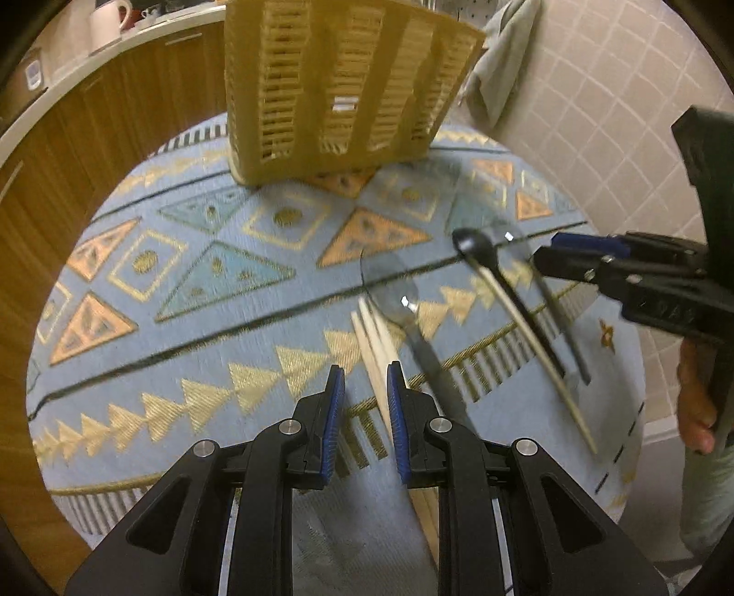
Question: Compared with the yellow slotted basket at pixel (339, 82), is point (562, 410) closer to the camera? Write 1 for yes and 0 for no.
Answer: 0

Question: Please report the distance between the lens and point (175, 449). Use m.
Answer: 0.102

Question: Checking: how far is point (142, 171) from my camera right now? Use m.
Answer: 0.169

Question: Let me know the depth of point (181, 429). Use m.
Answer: 0.108

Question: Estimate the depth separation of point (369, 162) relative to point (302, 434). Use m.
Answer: 0.141

